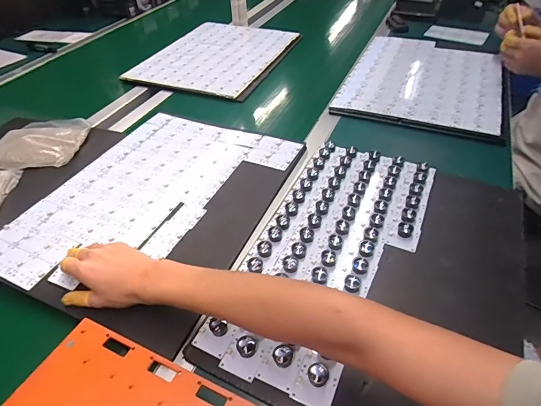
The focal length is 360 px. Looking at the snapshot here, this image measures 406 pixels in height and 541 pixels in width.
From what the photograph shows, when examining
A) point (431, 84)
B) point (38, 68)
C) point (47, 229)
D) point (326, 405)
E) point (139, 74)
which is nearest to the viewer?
point (326, 405)

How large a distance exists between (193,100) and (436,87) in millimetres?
591

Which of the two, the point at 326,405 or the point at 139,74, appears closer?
the point at 326,405

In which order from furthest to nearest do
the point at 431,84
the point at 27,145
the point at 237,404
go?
the point at 431,84 → the point at 27,145 → the point at 237,404

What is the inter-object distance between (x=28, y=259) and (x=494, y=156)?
84.8 cm

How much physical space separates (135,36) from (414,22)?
1048 millimetres

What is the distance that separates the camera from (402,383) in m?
0.296

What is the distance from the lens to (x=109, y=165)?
0.694 meters

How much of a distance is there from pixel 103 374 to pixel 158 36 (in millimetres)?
1598

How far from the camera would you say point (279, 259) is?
532 millimetres

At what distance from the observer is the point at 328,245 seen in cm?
54.4

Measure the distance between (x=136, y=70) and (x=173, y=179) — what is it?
515 millimetres

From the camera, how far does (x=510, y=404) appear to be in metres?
0.252

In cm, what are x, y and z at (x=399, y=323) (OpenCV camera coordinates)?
(11.3, 10.5, 31.8)

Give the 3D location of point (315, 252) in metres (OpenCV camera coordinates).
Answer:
(0.067, 0.073, 0.541)

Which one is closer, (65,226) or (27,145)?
(65,226)

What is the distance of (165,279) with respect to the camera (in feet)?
1.391

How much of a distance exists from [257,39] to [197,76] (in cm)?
30.4

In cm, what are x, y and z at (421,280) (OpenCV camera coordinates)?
(21.8, 11.1, 52.7)

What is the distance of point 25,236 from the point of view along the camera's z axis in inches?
22.03

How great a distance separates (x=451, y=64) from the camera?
0.977m

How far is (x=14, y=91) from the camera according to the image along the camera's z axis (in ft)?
3.555

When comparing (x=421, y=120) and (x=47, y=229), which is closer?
(x=47, y=229)
